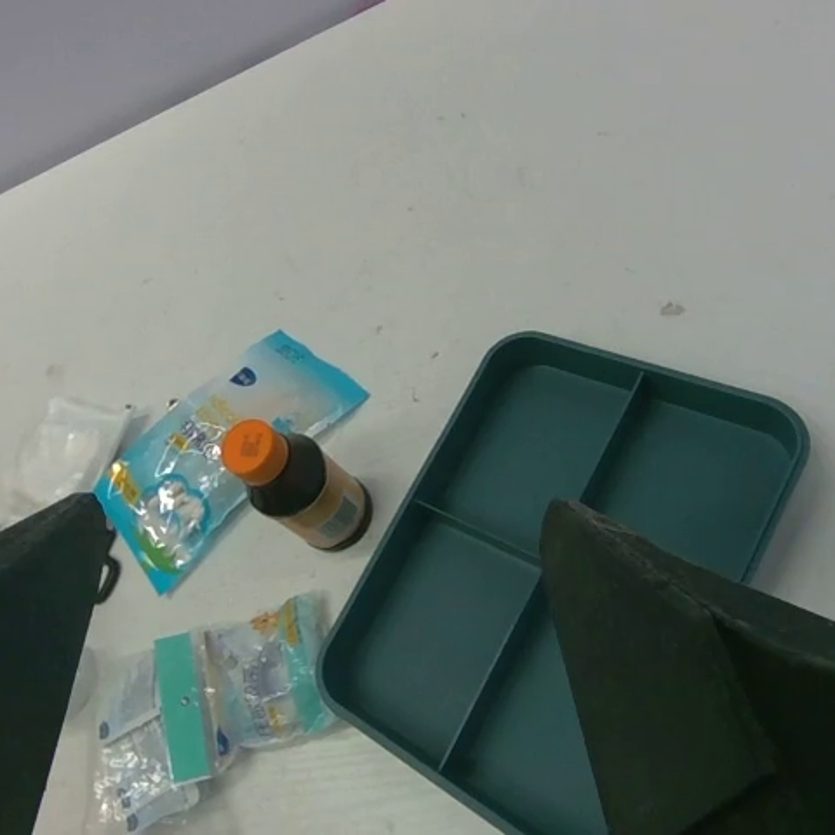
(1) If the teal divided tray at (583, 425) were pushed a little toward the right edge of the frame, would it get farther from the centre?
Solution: Yes
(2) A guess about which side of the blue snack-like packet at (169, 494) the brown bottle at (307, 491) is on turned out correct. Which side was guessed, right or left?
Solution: Right
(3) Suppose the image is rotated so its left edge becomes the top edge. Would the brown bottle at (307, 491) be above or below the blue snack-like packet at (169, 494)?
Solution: Below
